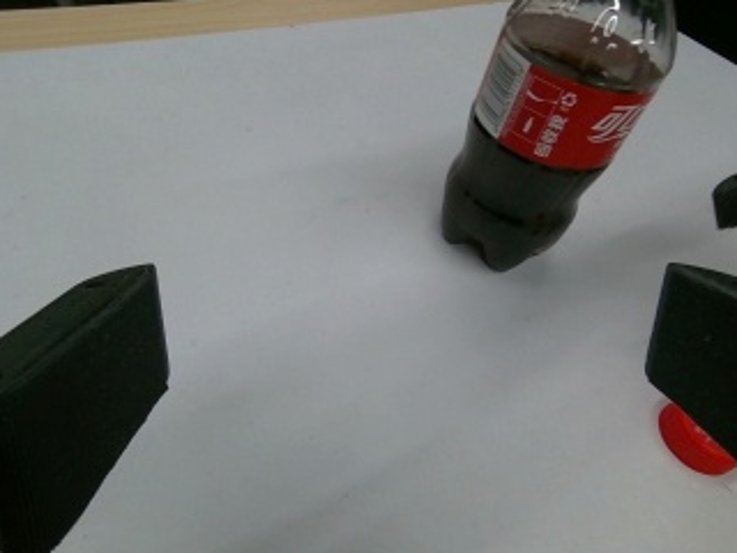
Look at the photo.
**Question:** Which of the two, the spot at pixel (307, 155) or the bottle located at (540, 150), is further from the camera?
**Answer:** spot at pixel (307, 155)

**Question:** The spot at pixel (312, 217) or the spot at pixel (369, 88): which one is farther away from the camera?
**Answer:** spot at pixel (369, 88)

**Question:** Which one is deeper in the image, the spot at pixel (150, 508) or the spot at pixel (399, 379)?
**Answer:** spot at pixel (399, 379)

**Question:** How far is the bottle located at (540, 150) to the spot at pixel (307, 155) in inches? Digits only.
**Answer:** 5.2

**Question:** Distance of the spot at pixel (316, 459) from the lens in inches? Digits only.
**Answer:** 6.7

